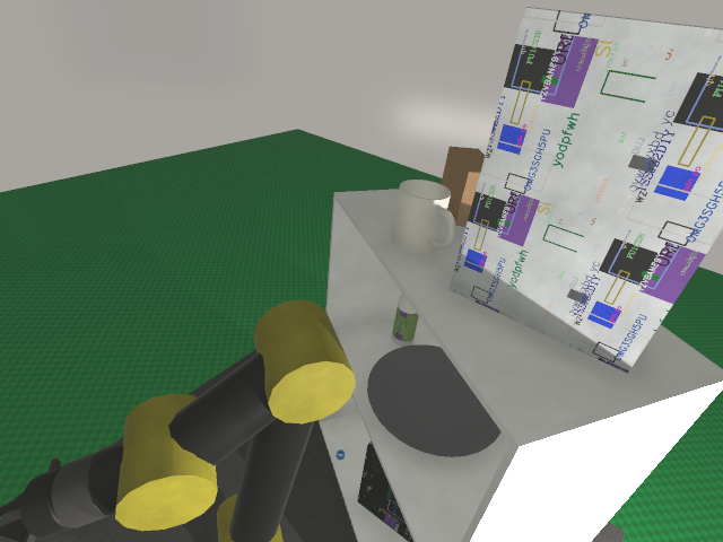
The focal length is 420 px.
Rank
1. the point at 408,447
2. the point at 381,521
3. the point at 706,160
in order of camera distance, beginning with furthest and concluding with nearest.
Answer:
the point at 381,521 > the point at 408,447 > the point at 706,160

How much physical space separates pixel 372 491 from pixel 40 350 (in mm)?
2205

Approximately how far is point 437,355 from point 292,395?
45.1cm

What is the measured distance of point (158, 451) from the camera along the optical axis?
449mm

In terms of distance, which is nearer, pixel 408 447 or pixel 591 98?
pixel 591 98

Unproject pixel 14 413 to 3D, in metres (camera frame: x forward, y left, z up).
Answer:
(1.898, 1.585, -0.652)

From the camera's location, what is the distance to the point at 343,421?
107.4 centimetres

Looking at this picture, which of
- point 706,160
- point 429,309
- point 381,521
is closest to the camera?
point 706,160

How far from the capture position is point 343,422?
107.1cm

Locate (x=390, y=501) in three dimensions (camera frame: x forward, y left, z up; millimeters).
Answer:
(829, -57, -461)

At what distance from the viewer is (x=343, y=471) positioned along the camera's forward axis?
0.96 meters

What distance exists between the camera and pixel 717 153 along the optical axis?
313 mm

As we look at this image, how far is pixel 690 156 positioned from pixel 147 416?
59.0 cm

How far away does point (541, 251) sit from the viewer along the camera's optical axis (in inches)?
16.67

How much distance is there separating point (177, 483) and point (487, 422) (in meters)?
0.50

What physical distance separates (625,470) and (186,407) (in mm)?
515

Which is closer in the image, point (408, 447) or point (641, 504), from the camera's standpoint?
point (408, 447)

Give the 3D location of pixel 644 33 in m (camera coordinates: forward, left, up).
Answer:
(0.311, -0.211, 0.178)

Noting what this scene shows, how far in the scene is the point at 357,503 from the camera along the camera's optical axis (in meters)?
0.91

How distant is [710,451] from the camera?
2.11 metres

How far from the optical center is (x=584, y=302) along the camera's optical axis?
41.8 cm

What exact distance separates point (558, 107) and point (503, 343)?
9.20 inches

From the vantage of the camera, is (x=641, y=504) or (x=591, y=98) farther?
(x=641, y=504)
